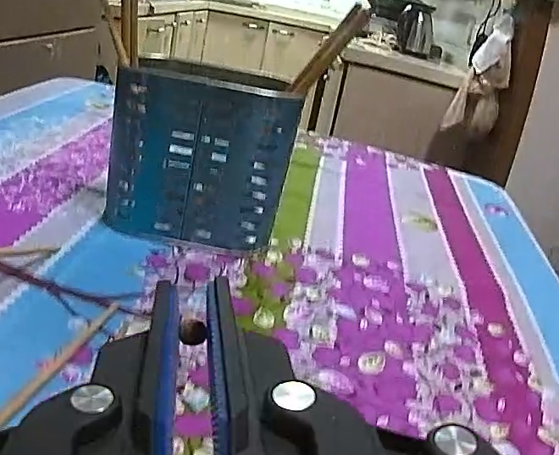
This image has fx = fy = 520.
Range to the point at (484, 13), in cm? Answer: 191.4 cm
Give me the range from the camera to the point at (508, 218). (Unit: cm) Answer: 67.9 cm
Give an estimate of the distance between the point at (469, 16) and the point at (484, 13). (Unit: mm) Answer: 205 mm
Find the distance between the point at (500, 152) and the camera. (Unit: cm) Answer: 159.4 cm
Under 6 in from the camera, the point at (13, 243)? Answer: nope
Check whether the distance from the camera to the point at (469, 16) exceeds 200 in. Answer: nope
